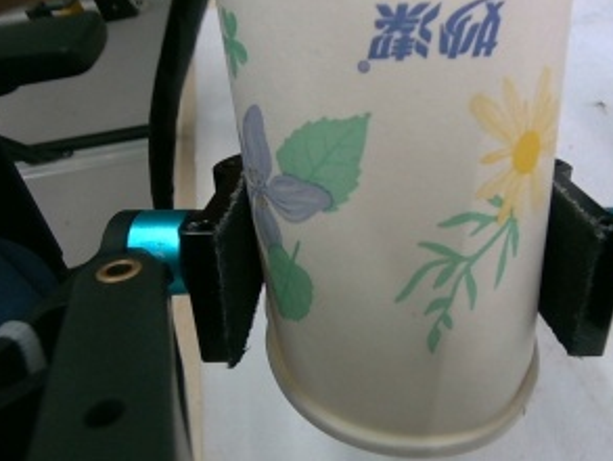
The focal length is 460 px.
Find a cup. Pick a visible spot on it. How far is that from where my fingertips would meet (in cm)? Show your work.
Where the fingertips would meet: pixel (386, 244), depth ≈ 11.2 cm
Cup: pixel (396, 55), depth ≈ 6.1 cm
Ahead = object depth − fingertip depth = 6.1 − 11.2 = -5.1 cm
Right of the fingertips ≈ -0.3 cm
Down from the fingertips ≈ -2.9 cm
Distance = √(ahead² + right² + down²) = √((-5.1)² + (-0.3)² + (-2.9)²) = 5.9 cm
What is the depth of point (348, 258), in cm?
7.5
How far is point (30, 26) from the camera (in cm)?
36.9
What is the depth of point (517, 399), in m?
0.094
